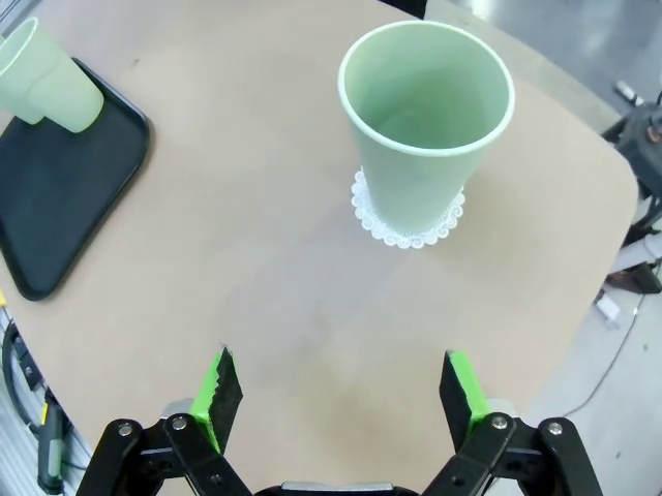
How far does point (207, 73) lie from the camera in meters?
0.375

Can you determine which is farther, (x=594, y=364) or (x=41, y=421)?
(x=594, y=364)

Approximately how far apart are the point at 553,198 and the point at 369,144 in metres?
0.228

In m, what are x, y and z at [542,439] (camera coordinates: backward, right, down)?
(-0.082, 0.056, 0.048)

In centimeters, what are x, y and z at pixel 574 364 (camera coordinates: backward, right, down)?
(-106.9, 82.1, 35.7)

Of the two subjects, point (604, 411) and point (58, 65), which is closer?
point (58, 65)

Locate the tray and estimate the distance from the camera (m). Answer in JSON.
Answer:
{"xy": [57, 197], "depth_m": 0.364}

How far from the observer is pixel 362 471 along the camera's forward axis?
0.274 m

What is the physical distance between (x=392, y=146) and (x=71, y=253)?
0.363 m

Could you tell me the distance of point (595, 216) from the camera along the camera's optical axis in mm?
293

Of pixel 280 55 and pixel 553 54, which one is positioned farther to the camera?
pixel 553 54

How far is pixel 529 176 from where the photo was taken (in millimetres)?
308

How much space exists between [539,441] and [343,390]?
22.0 cm

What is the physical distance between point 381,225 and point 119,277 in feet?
0.855

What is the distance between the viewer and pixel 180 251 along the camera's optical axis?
332 mm

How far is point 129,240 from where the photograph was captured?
1.121 feet

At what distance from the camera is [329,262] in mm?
313

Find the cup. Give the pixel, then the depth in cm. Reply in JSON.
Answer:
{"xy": [429, 115], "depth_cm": 24.7}

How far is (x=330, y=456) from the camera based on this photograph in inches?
11.03
